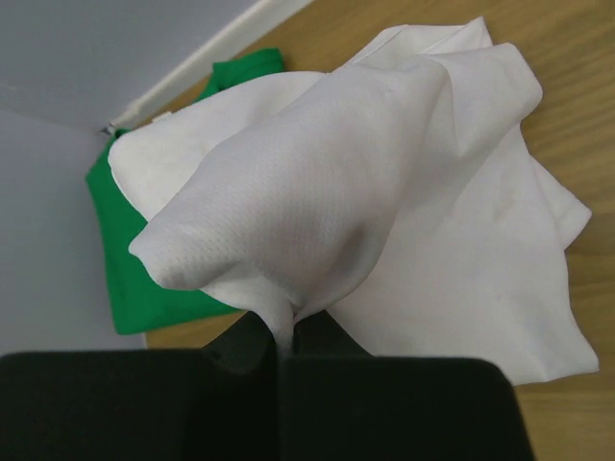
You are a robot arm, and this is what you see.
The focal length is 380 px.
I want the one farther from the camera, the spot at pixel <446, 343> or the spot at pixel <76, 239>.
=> the spot at pixel <76, 239>
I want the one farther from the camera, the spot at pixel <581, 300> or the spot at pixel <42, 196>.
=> the spot at pixel <42, 196>
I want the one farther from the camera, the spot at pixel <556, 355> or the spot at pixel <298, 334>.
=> the spot at pixel <556, 355>
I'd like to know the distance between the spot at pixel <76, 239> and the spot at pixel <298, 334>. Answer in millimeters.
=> 438 mm
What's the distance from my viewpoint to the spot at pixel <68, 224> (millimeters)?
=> 431 mm
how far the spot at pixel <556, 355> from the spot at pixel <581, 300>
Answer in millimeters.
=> 39 mm
